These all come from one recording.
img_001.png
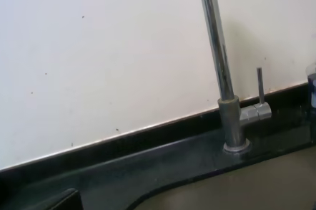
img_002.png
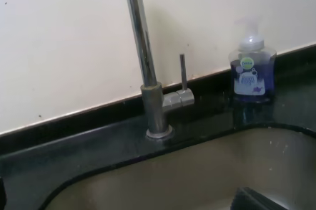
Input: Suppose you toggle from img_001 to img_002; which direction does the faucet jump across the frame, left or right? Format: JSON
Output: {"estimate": "left"}
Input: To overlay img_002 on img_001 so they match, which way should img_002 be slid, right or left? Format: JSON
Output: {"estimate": "right"}
